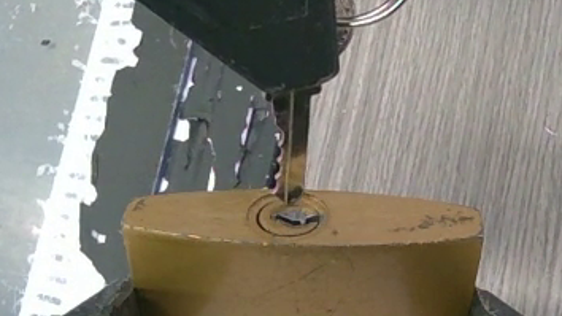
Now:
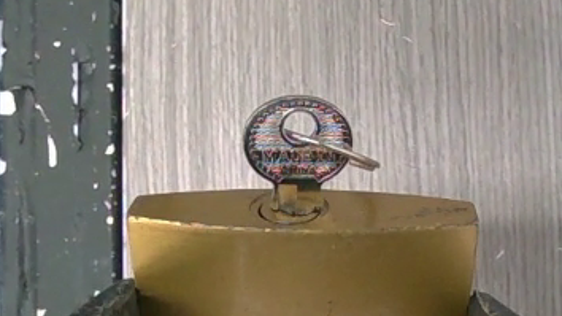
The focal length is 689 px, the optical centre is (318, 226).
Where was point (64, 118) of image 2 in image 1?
[229, 154]
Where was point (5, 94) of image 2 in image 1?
[183, 122]
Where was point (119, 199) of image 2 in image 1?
hidden
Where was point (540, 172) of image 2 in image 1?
out of view
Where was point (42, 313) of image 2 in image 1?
out of view
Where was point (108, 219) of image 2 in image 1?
hidden
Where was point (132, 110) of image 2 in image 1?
hidden
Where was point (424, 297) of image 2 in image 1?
moved
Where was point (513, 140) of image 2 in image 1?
out of view
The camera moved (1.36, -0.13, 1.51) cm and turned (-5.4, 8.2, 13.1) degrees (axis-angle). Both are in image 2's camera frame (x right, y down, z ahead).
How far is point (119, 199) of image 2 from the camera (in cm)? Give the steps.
In image 1: hidden, so can't triangulate
Depth ≈ 30.0 cm
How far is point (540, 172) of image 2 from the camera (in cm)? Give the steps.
In image 1: out of view, so can't triangulate
Depth ≈ 25.5 cm
